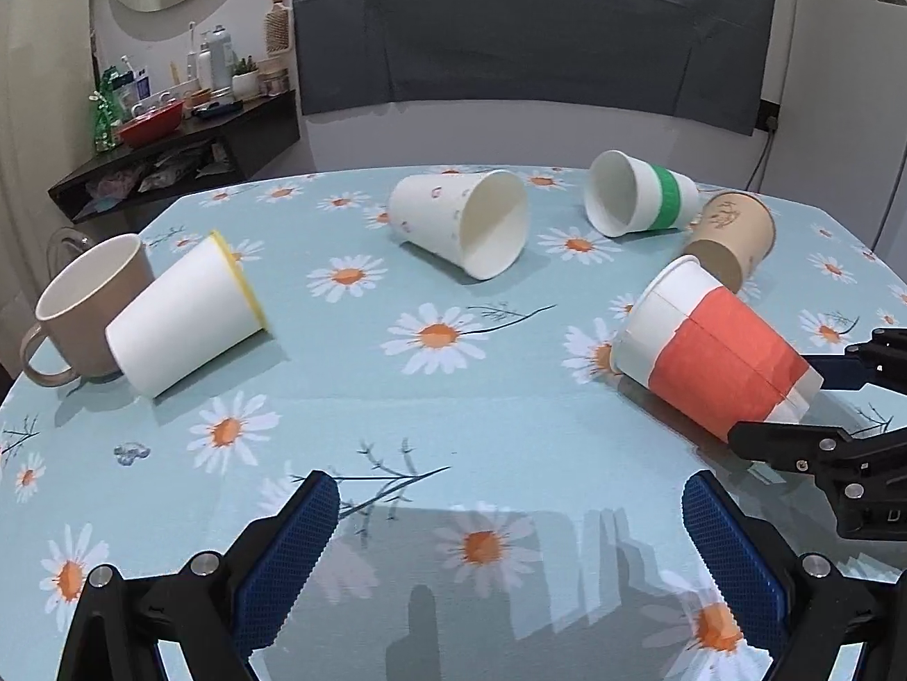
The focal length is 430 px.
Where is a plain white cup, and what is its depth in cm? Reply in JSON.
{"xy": [465, 222], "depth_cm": 27.3}
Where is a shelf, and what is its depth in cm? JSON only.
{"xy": [177, 139], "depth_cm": 57.1}
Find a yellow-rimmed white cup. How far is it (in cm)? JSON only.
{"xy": [187, 326], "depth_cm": 18.3}
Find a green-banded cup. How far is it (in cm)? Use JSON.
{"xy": [642, 194], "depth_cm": 31.2}
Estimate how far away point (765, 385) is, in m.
0.157
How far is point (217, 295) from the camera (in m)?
0.189
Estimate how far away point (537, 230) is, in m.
0.356
